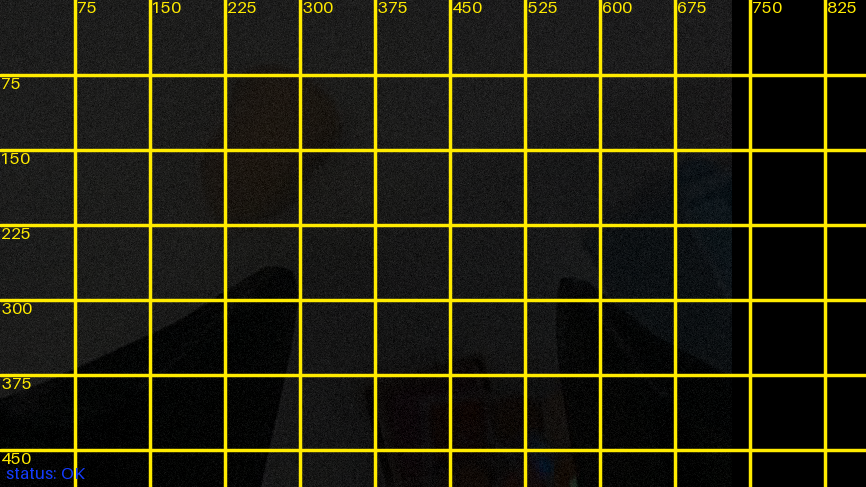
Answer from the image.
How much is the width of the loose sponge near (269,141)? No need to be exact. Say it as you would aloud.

three centimetres

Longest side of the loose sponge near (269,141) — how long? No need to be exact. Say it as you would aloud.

six centimetres

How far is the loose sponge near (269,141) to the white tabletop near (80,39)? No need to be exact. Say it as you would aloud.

nine centimetres

